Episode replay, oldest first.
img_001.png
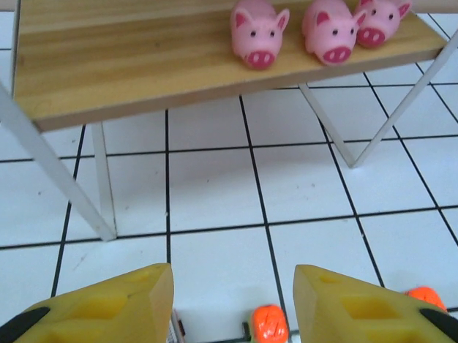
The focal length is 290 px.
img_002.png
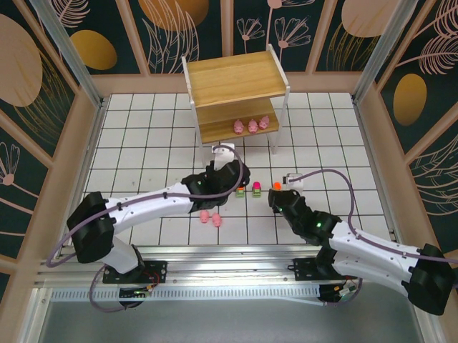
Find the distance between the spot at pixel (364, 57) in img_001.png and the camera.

About 7.7 inches.

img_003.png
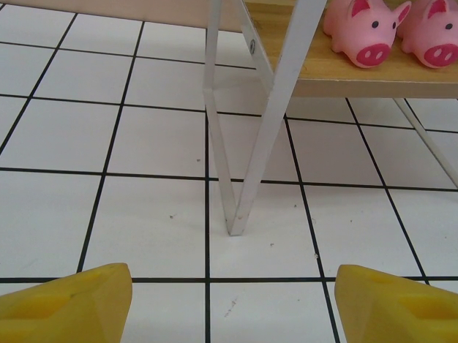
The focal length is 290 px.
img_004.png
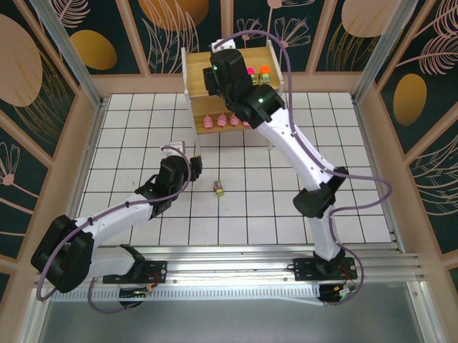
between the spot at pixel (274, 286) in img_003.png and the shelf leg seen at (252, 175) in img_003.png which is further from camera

The spot at pixel (274, 286) in img_003.png.

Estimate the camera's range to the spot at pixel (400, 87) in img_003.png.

About 6.0 inches.

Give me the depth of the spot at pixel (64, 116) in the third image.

About 12.3 inches.

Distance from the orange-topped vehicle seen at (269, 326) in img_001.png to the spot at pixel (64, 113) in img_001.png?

About 7.8 inches.

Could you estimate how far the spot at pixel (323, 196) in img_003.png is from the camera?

About 11.9 inches.

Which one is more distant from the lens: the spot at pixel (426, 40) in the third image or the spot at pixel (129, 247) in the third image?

The spot at pixel (129, 247) in the third image.

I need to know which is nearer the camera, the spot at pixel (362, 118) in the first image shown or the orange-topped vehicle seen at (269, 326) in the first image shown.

The orange-topped vehicle seen at (269, 326) in the first image shown.

